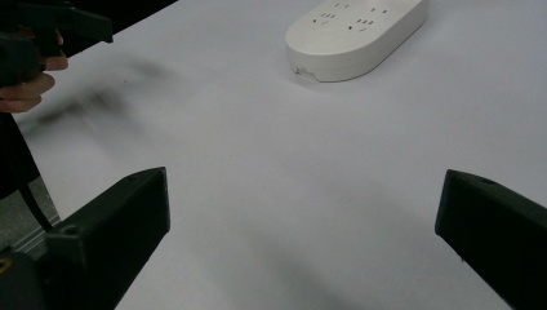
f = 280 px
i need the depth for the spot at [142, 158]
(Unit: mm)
262 mm, roughly.
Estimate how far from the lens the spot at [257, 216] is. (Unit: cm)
It's about 19.3 cm away.
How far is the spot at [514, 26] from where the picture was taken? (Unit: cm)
Looks like 25.5 cm.
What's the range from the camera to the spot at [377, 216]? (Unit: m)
0.173 m or so.
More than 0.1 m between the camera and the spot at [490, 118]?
yes
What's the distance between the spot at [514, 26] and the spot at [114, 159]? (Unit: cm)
About 39.4 cm.
